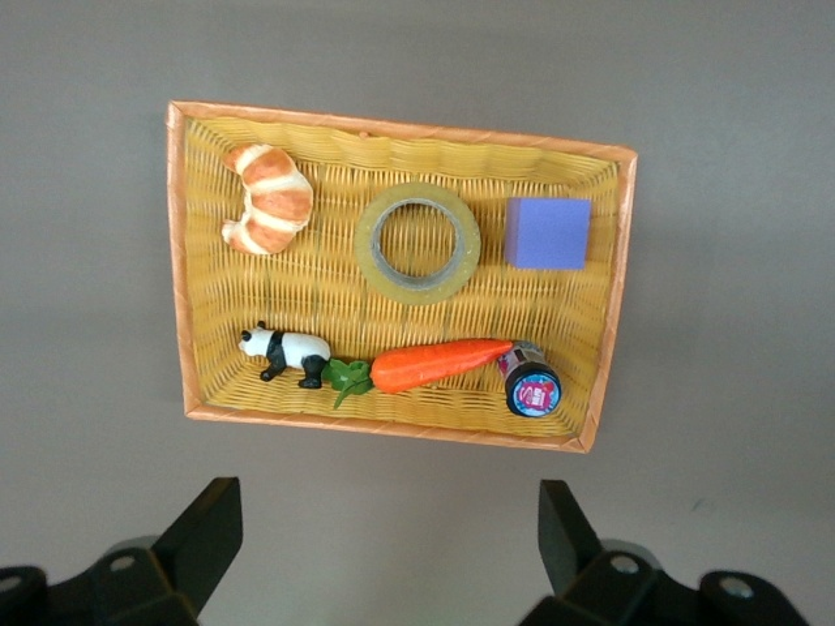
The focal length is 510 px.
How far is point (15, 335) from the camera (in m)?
0.519
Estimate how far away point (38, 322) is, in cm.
51.6
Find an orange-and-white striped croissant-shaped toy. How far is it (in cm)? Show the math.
Location: (279, 194)
Opposite edges: (265, 254), (269, 147)
Apparent size = sqrt((269 - 265)^2 + (254 - 147)^2) = 107 px
Actual size: about 9.4 cm
Distance from the camera = focal length * actual size / apparent size = 510 * 9.4 / 107 = 44.8 cm
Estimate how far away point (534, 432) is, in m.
0.492
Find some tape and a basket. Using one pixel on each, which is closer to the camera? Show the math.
Tape: at (410, 290), depth: about 46.2 cm
Basket: at (311, 290), depth: about 50.9 cm
Depths: 46.2 < 50.9
Answer: tape
